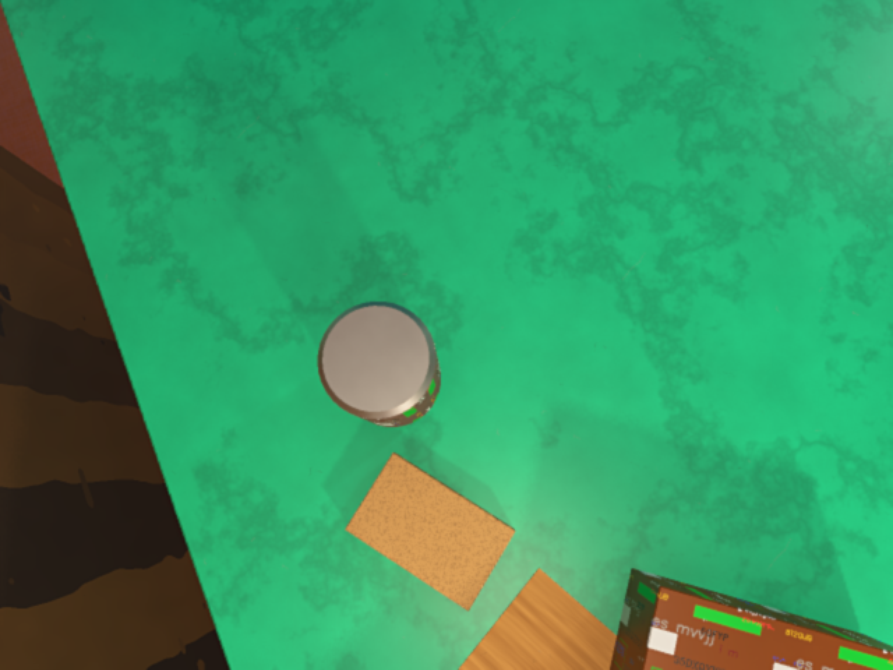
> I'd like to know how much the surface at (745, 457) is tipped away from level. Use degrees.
0
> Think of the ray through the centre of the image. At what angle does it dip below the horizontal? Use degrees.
79
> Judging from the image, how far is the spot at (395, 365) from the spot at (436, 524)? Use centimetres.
13.8
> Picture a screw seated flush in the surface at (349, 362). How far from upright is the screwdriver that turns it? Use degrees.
0
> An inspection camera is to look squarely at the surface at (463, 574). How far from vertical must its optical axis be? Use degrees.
0
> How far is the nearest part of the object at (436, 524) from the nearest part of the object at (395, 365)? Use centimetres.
1.9
